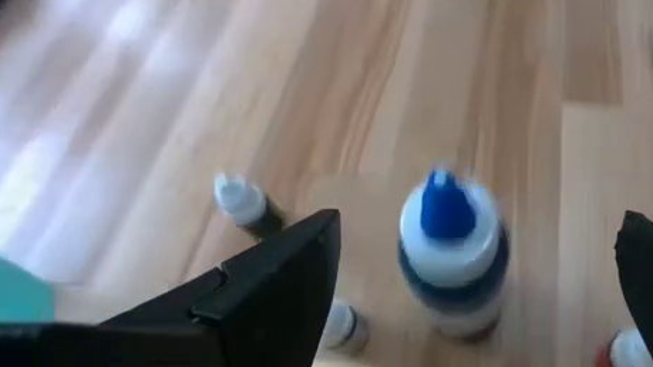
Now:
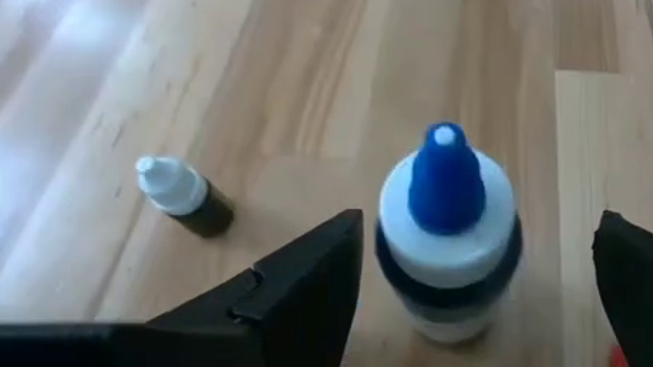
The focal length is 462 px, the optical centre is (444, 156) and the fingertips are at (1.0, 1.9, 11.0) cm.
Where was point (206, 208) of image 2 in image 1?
[265, 218]
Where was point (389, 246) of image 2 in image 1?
[406, 254]
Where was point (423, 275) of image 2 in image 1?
[430, 278]
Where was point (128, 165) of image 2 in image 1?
[202, 179]
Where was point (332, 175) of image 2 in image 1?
[367, 192]
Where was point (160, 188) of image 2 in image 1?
[231, 203]
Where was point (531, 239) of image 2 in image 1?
[533, 247]
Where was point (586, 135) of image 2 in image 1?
[587, 159]
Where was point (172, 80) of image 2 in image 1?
[237, 107]
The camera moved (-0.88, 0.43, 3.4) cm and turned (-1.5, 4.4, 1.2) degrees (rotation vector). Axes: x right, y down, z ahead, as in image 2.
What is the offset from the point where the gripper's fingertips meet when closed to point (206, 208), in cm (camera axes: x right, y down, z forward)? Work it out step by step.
Same point in image 1: (265, 218)
Lens distortion: small
Corrected for the turn = (265, 218) rotated by (1.5, -4.4, -1.2) degrees = (225, 212)
Disparity in x = 225 − 206 = 19 px
Pixels from centre = 225 − 444 = -219 px
Depth = (focal length × move right − pixels from centre × move ahead) / disparity = (462 × (-0.88) − (-219) × 3.4) / 19 = (-406.56 − (-744.6)) / 19 = 338.04 / 19 = 17.8 cm
Right of the camera = (x − centre x) × depth / focal length = (206 − 444) × 17.8 / 462 = -9.2 cm
Down from the camera = (y − centre y) × depth / focal length = (208 − 156) × 17.8 / 462 = 2.0 cm
Offset = (right, down, depth) − fingertips = (-9.2, 2.0, 17.8) − (1.0, 1.9, 11.0) = (-10.2, 0.1, 6.8) cm
Is that point where the fingertips would close? no
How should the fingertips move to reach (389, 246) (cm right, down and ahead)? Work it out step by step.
Same point in image 1: (406, 254)
Lens distortion: small
Corrected for the turn = (406, 254) rotated by (1.5, -4.4, -1.2) degrees = (372, 243)
Disparity in x = 372 − 389 = -17 px
Pixels from centre = 372 − 444 = -72 px
Depth = (focal length × move right − pixels from centre × move ahead) / disparity = (462 × (-0.88) − (-72) × 3.4) / (-17) = (-406.56 − (-244.8)) / (-17) = -161.76 / (-17) = 9.5 cm
Right of the camera = (x − centre x) × depth / focal length = (389 − 444) × 9.5 / 462 = -1.1 cm
Down from the camera = (y − centre y) × depth / focal length = (246 − 156) × 9.5 / 462 = 1.9 cm
Offset = (right, down, depth) − fingertips = (-1.1, 1.9, 9.5) − (1.0, 1.9, 11.0) = (-2.1, 0.0, -1.5) cm
Is that point where the fingertips would close? maybe
